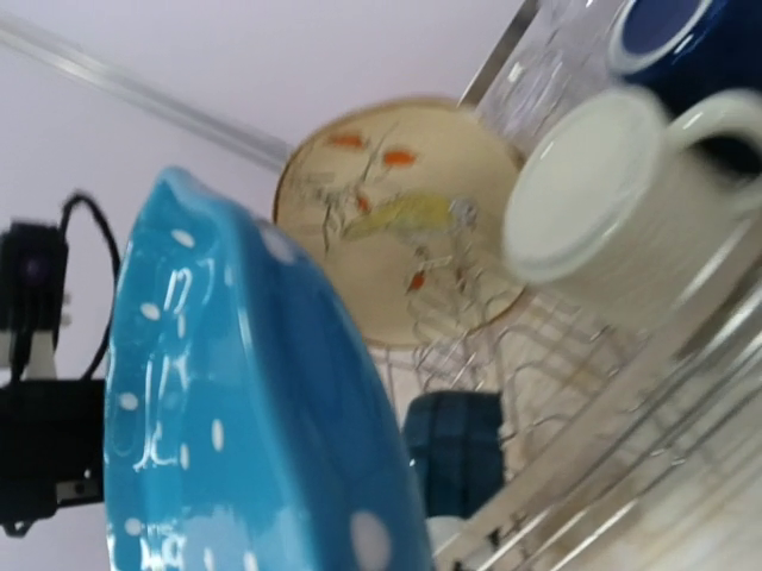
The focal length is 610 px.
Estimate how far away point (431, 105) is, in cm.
39.5
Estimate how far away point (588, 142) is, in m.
0.266
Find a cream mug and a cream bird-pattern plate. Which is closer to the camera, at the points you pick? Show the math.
Cream mug: at (617, 214), depth ≈ 23.0 cm
Cream bird-pattern plate: at (393, 195), depth ≈ 44.8 cm
Comparison: 23.0 < 44.8
Closer: cream mug
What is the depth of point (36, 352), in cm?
28.7
